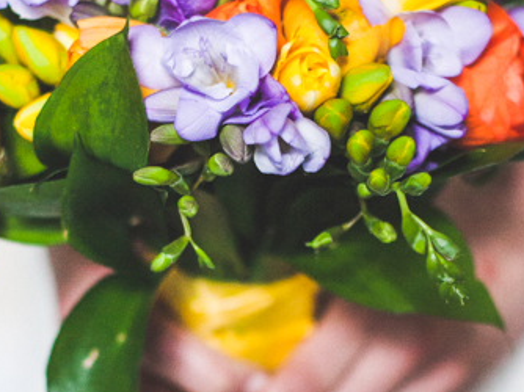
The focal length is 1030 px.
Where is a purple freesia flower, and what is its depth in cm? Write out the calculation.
Location: (436, 72)
Edge pixels: (421, 165), (449, 7)
Apparent size = √((449 - 421)² + (165 - 7)²) = 160 px
Physical size ≈ 4.3 cm
Depth = focal length · physical size / apparent size = 1030 · 4.3 / 160 = 27.7 cm
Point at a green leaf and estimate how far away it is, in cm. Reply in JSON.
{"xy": [99, 378], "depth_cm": 29.8}
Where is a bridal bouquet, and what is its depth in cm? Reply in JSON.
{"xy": [212, 137], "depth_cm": 26.3}
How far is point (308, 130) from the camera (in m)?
0.260
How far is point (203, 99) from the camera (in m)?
0.255
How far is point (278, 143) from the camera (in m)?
0.260
